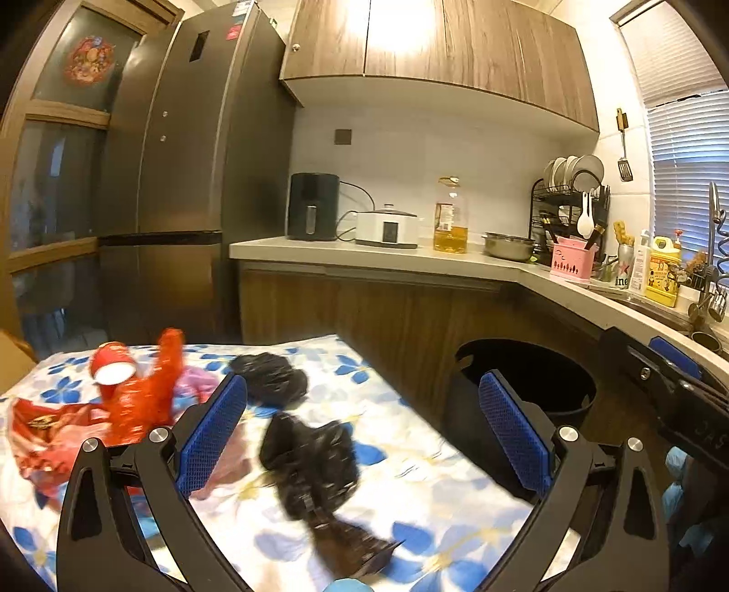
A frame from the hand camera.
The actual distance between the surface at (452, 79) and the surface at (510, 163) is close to 23.5 inches.
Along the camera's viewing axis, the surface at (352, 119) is 49.2 inches out.
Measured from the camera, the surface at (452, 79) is 33.5 inches away.
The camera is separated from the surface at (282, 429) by 8.2 inches.
